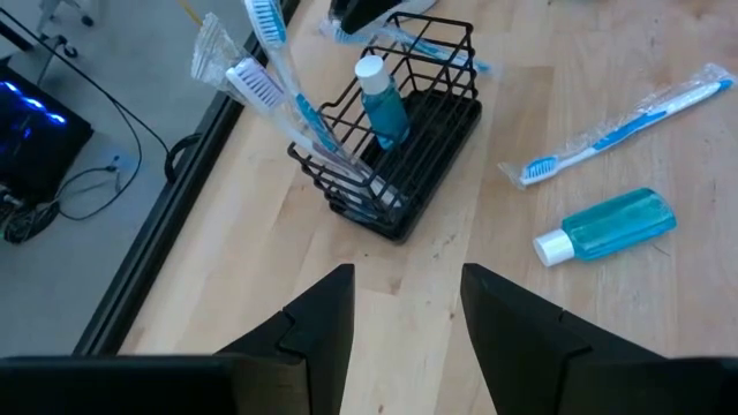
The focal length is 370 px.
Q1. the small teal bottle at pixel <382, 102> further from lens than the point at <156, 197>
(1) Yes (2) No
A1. 2

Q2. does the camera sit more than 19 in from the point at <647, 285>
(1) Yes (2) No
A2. 2

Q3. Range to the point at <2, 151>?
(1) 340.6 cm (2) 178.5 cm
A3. 2

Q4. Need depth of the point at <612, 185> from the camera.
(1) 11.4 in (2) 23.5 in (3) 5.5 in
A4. 1

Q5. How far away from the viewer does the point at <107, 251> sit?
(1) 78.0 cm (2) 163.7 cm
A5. 2

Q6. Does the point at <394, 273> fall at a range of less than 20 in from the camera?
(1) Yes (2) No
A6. 1

